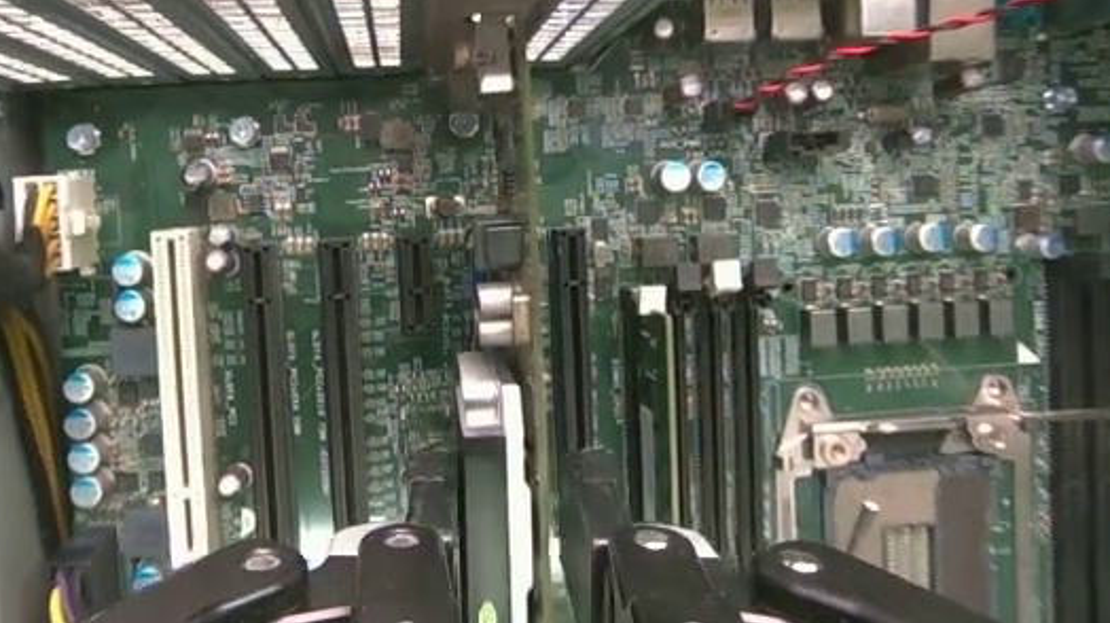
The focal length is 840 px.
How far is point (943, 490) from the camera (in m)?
0.236
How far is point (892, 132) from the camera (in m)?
0.233
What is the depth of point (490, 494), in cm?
14.3
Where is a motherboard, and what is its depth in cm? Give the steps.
Location: (772, 299)
Endpoints: (67, 394), (1046, 309)
Span in pixels = √((1046 - 67)² + (394 - 309)²) = 983 px
True span ≈ 27.3 cm
Distance from the camera = focal length × true span / span in pixels = 840 × 27.3 / 983 = 23.3 cm
